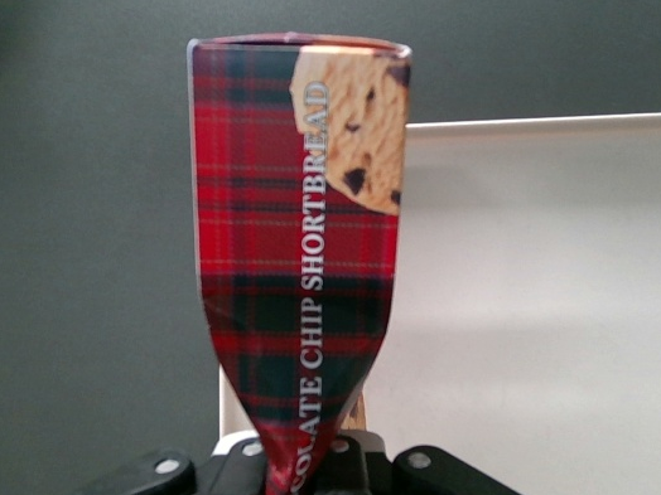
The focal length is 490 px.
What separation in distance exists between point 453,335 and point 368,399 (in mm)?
58

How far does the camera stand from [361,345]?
85 millimetres

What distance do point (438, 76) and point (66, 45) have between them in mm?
231

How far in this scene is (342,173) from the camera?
7.9cm

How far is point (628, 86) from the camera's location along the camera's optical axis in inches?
10.49

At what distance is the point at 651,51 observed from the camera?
0.266m

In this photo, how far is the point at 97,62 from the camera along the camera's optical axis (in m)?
0.304

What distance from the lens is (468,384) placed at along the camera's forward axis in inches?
10.38

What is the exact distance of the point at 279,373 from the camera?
8.6cm

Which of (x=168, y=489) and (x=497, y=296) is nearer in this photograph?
(x=168, y=489)

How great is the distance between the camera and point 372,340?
86 mm

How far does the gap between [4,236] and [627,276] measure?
1.189 ft

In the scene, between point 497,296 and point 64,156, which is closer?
point 497,296

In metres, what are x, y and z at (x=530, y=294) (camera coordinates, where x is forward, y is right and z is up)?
(0.264, 0.109, -0.025)

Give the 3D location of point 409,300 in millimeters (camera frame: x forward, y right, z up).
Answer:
(271, 44, -29)

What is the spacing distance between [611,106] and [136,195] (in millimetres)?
277

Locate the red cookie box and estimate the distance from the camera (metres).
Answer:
(297,265), 0.082 metres

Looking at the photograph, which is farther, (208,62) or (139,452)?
(139,452)
